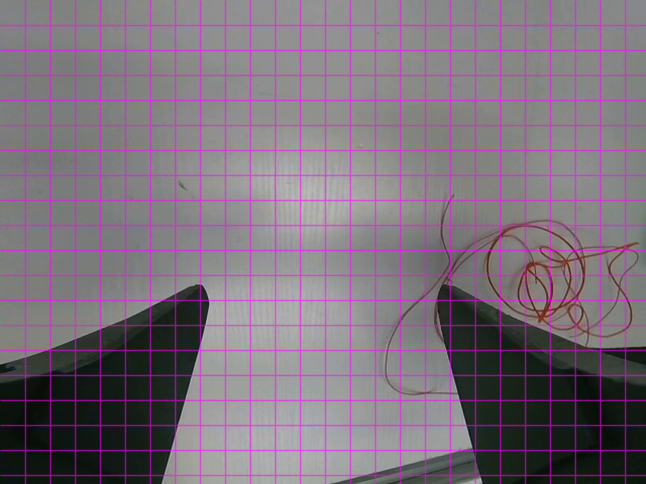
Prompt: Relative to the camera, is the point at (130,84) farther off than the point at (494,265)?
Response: No.

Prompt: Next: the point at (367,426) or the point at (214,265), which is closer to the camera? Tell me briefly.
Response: Pretty sure it's the point at (214,265).

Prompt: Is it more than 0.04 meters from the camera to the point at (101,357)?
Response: Yes.

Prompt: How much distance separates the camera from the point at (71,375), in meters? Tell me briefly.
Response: Roughly 0.071 meters from the viewpoint.

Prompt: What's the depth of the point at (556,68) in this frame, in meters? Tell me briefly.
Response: I'd estimate 0.357 meters.

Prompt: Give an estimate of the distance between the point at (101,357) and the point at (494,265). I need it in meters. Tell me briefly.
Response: Approximately 0.363 meters.

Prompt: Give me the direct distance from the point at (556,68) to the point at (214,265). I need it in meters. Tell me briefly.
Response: Roughly 0.348 meters in a straight line.

